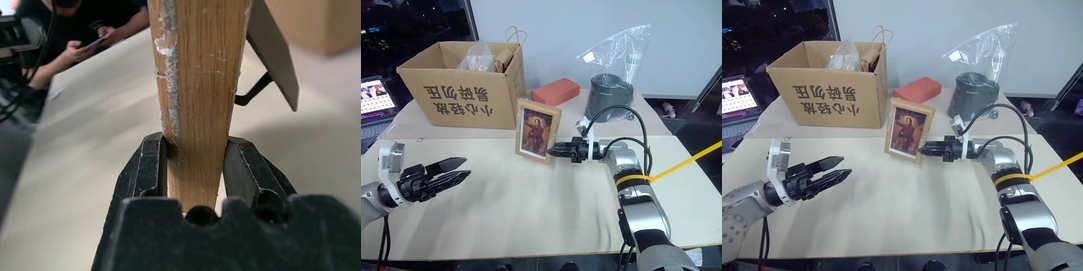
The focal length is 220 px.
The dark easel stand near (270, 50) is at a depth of one hundred nine millimetres.
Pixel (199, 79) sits seventy-four millimetres from the camera.
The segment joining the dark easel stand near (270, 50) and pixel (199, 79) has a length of fifty-seven millimetres.
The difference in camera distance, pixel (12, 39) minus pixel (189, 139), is one hundred twenty-four millimetres.
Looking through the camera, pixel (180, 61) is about seventy millimetres away.
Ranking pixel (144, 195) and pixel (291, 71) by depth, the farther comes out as pixel (291, 71).
